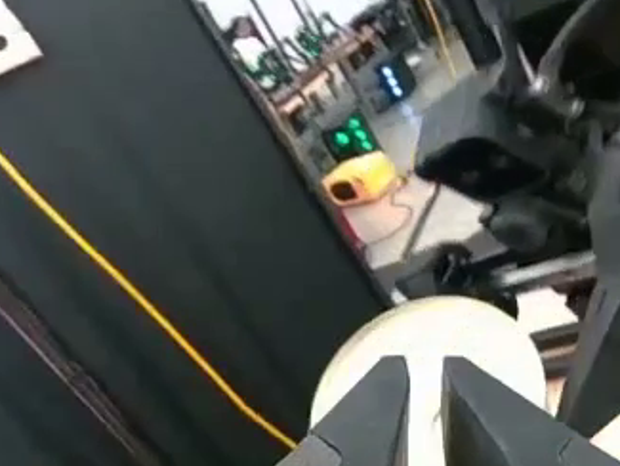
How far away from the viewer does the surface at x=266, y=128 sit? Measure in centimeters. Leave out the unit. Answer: 182
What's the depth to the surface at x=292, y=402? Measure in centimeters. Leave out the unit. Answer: 188
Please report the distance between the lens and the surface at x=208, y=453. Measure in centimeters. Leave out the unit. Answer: 181
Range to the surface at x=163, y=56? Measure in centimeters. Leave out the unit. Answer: 170
